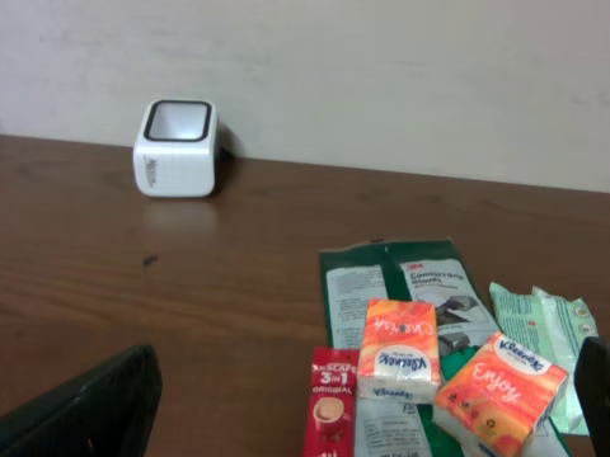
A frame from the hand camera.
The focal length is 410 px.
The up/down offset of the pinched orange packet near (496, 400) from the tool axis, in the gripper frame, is 11.9 cm down.
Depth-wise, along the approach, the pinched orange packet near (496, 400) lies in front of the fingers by 10.3 cm.
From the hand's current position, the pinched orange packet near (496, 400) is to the right.
